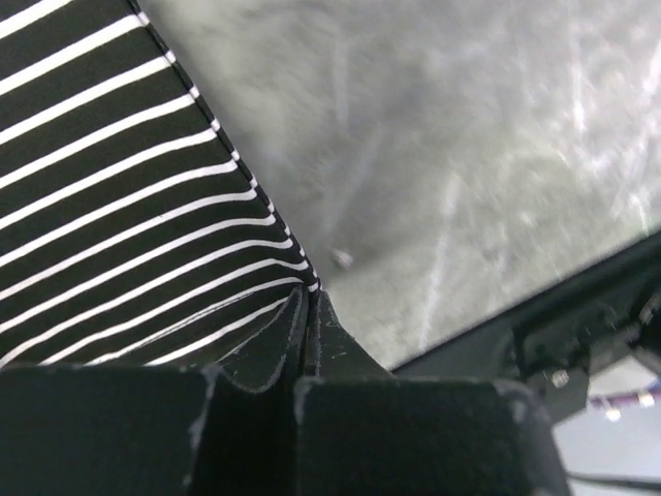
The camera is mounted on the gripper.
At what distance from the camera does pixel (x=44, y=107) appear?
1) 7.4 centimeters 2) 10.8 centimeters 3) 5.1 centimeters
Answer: 2
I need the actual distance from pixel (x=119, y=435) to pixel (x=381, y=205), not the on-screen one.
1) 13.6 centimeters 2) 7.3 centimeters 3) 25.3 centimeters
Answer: 1
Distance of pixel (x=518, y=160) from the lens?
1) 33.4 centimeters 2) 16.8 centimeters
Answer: 2
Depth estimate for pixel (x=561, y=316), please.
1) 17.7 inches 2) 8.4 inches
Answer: 2
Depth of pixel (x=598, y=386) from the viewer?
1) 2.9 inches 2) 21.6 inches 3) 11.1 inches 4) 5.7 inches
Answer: 3
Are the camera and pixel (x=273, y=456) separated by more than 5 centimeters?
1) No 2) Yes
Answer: 2
